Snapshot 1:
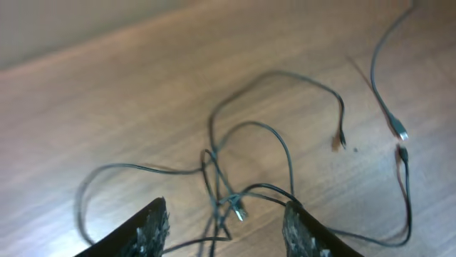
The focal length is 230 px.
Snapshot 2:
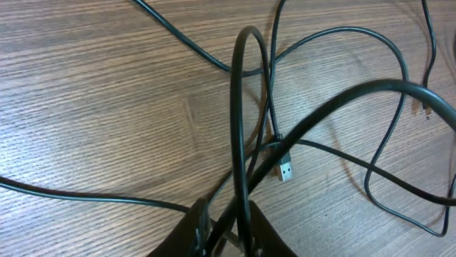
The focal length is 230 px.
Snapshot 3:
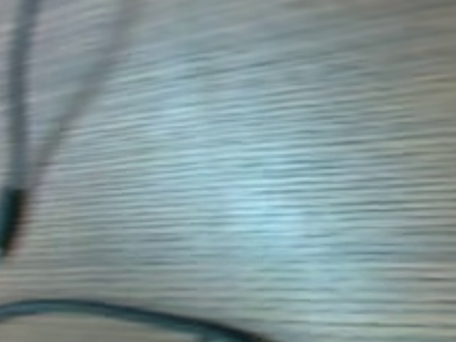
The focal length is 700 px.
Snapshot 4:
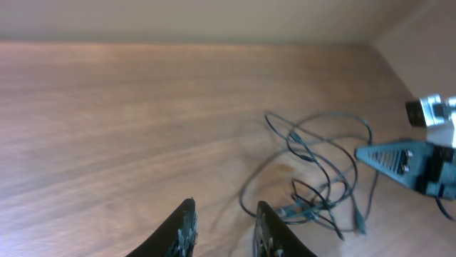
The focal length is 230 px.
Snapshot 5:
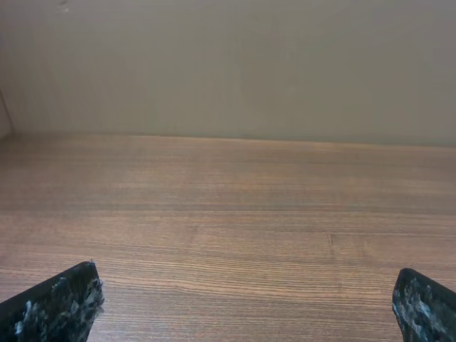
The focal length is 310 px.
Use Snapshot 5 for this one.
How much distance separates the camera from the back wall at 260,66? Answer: 57.3 centimetres
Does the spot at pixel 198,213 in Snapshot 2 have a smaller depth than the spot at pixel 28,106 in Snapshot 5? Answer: yes
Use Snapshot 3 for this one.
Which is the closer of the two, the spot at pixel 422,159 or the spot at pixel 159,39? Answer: the spot at pixel 422,159
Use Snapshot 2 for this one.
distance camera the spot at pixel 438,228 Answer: 25.9 centimetres
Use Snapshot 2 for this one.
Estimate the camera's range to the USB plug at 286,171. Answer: 17.5 centimetres
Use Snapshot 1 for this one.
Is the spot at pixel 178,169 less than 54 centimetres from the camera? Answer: yes
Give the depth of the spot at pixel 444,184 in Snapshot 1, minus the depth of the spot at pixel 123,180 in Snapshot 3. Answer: 8.4 centimetres
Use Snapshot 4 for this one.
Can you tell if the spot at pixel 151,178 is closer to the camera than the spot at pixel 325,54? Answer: yes
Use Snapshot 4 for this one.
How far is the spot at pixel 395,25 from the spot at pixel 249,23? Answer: 59.8 centimetres
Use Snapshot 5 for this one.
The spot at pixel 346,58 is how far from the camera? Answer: 54.4 centimetres
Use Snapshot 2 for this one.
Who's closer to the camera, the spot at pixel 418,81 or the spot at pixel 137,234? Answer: the spot at pixel 137,234
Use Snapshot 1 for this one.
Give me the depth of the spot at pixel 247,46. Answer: 39.3 centimetres
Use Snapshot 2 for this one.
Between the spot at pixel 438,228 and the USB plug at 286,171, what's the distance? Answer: 22.7 centimetres
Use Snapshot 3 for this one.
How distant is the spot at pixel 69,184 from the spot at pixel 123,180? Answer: 2.4 centimetres
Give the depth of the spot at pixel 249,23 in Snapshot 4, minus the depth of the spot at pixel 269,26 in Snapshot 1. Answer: 12.1 centimetres
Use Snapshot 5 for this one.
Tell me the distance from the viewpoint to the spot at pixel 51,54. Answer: 61.9 centimetres
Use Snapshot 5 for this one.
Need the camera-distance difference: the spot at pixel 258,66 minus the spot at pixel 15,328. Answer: 50.8 centimetres
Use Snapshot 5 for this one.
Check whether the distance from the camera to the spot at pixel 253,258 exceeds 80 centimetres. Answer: no
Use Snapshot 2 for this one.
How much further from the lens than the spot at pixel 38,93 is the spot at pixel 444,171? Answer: 14.2 centimetres
